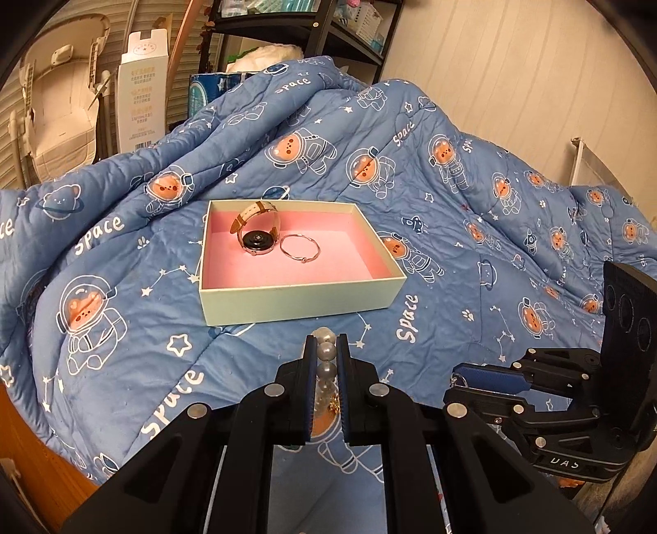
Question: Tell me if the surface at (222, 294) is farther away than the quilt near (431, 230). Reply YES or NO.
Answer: NO

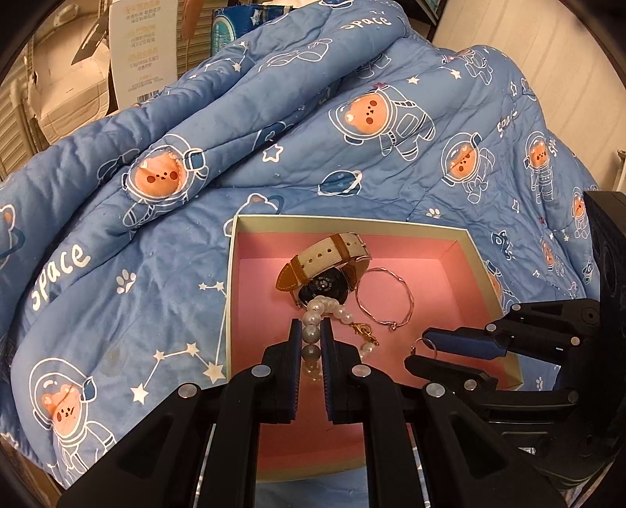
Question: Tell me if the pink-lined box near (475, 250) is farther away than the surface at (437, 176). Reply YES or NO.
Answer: NO

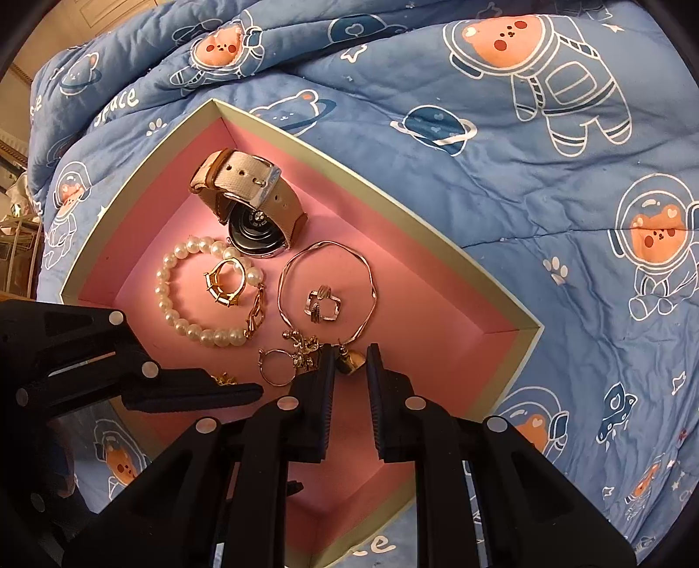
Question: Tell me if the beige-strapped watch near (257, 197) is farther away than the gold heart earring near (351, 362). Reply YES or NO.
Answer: NO

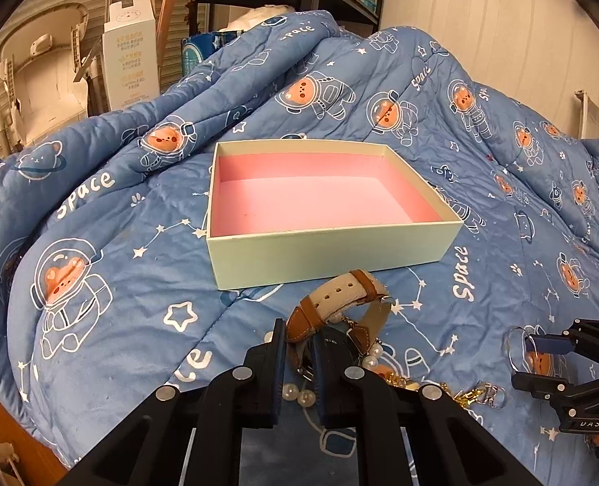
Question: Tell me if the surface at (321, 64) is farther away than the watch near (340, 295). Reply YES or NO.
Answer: YES

